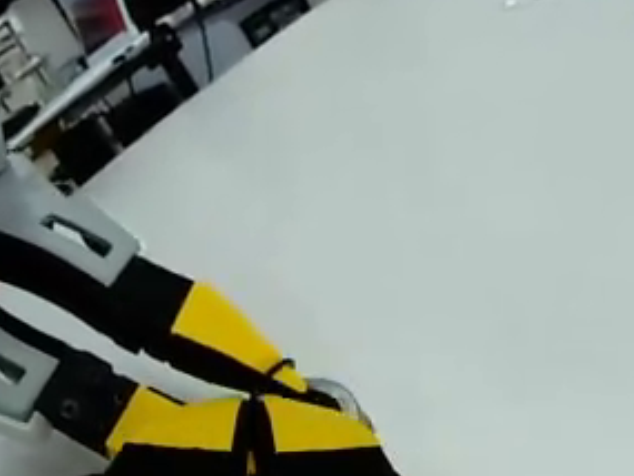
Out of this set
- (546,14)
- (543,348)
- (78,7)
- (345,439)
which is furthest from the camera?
(78,7)

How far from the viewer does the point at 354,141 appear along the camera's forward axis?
30.8 cm

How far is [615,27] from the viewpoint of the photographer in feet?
0.84

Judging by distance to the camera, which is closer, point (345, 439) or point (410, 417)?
point (345, 439)

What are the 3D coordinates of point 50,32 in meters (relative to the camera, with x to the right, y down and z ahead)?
(-2.464, -1.866, 3.565)

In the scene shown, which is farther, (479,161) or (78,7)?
(78,7)

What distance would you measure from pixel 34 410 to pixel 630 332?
0.18 meters

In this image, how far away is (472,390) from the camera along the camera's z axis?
145 millimetres

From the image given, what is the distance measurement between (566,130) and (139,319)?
0.21m

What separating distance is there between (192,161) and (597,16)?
14.56 inches

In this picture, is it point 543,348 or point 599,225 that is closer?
point 543,348

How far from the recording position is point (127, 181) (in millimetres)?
470

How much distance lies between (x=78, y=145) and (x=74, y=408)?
2.72m

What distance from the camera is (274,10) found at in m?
1.74

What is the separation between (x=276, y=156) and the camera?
34.4 cm

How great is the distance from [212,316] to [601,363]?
0.12m

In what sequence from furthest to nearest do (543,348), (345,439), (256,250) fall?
(256,250) > (543,348) > (345,439)

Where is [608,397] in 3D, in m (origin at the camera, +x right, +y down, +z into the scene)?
(0.088, 0.051, 0.118)

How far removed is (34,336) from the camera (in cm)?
11.8

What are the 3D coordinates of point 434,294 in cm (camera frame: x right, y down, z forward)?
(4.7, 2.3, 18.3)

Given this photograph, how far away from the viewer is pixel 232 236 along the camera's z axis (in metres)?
0.28

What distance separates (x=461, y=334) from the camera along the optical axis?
6.44 inches

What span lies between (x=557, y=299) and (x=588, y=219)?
0.04 meters
